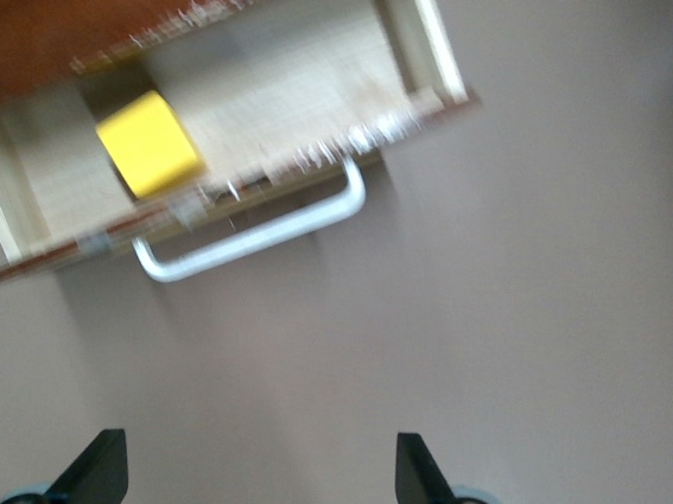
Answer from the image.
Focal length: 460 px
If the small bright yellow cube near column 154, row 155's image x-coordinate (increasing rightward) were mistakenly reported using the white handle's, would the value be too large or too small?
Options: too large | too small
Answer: too large
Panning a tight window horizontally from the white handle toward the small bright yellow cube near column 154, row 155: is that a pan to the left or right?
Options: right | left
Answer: left
